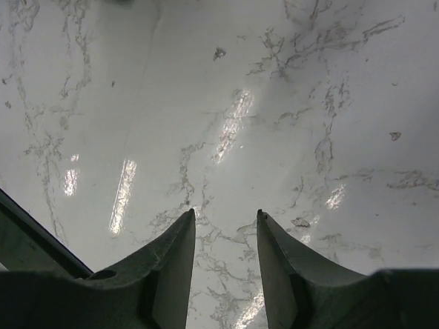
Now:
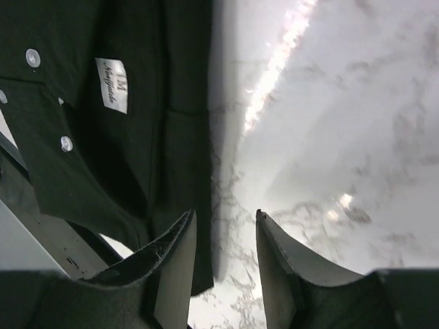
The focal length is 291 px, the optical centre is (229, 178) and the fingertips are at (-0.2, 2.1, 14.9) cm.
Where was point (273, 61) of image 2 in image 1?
[228, 112]
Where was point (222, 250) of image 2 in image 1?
[199, 264]
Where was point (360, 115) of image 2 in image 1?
[292, 149]
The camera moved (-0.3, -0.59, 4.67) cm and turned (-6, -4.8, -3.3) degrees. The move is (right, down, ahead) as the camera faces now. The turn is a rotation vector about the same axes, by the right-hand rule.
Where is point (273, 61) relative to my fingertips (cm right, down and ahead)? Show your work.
Same point in image 1: (228, 112)
Lens distortion: small
Corrected for the turn = (228, 112) rotated by (6, 4.8, 3.3) degrees = (258, 80)
Disparity in y = 80 - 61 = 19 px
Pixels from centre = 80 - 178 = -98 px
Depth = (focal length * move down - pixels from centre * move ahead) / disparity = (291 * (-0.59) - (-98) * 4.67) / 19 = (-171.69 - (-457.66)) / 19 = 285.97 / 19 = 15.1 cm
Right of the camera = (x - centre x) * depth / focal length = (273 - 229) * 15.1 / 291 = 2.3 cm
Down from the camera = (y - centre y) * depth / focal length = (61 - 178) * 15.1 / 291 = -6.1 cm
From the fingertips = (right, down, depth) - fingertips = (2.3, -6.1, 15.1) - (-0.2, 2.1, 14.9) = (2.5, -8.2, 0.2) cm
Between the fingers? no
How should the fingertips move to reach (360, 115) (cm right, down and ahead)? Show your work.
Same point in image 1: (292, 149)
Lens distortion: small
Corrected for the turn = (292, 149) rotated by (6, 4.8, 3.3) degrees = (322, 121)
Disparity in x = 322 - 360 = -38 px
Pixels from centre = 322 - 229 = 93 px
Depth = (focal length * move right - pixels from centre * move ahead) / disparity = (291 * (-0.3) - 93 * 4.67) / (-38) = (-87.3 - 434.31) / (-38) = -521.61 / (-38) = 13.7 cm
Right of the camera = (x - centre x) * depth / focal length = (360 - 229) * 13.7 / 291 = 6.2 cm
Down from the camera = (y - centre y) * depth / focal length = (115 - 178) * 13.7 / 291 = -3.0 cm
From the fingertips = (right, down, depth) - fingertips = (6.2, -3.0, 13.7) - (-0.2, 2.1, 14.9) = (6.4, -5.1, -1.2) cm
Between the fingers? no
